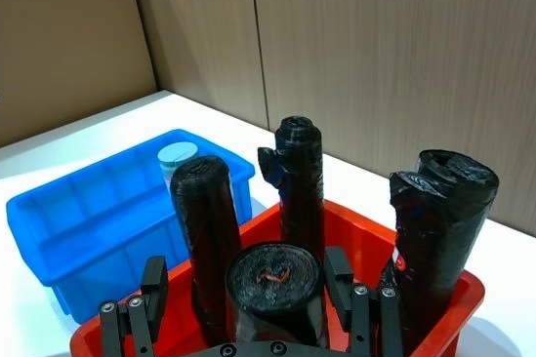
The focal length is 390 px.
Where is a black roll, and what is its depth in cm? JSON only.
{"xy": [275, 291], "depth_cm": 16.7}
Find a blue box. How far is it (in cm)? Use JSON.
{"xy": [87, 229], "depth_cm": 48.5}
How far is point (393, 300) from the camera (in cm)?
13.5
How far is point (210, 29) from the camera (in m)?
0.708
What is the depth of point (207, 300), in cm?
29.2
